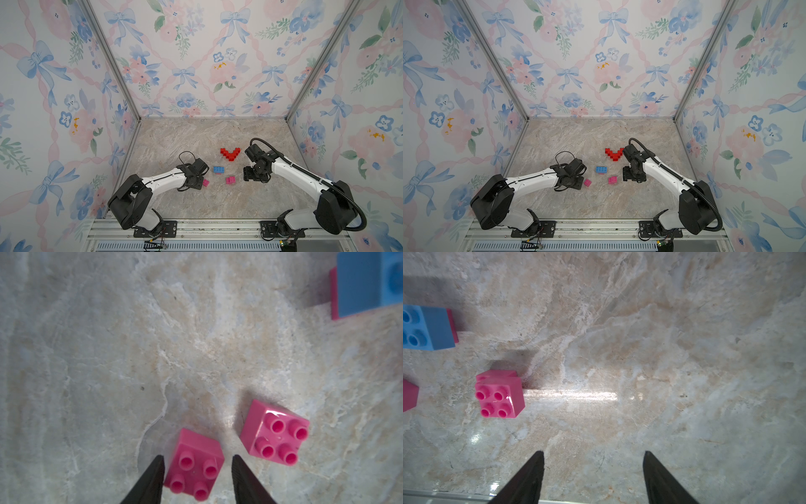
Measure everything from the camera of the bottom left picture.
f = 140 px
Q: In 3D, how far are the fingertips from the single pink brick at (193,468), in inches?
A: 0.3in
